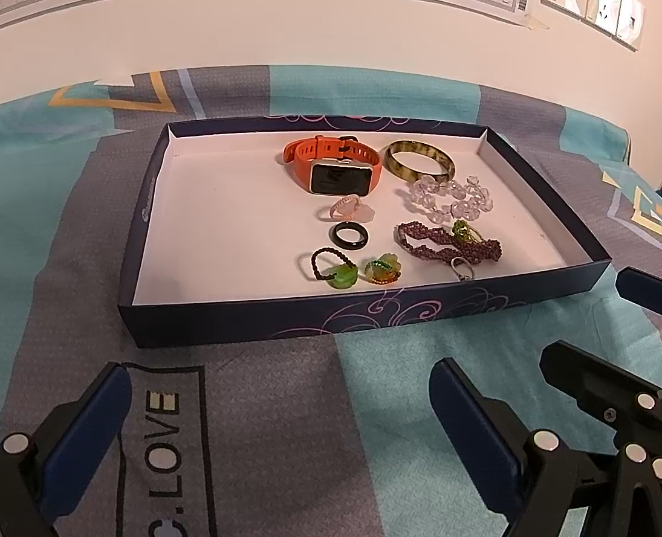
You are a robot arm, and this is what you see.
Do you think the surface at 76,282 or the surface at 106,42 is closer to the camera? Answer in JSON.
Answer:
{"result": "surface at 76,282"}
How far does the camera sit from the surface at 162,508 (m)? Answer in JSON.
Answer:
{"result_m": 0.11}
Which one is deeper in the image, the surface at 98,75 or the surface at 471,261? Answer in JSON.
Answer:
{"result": "surface at 98,75"}
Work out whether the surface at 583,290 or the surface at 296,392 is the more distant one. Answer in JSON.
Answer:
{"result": "surface at 583,290"}
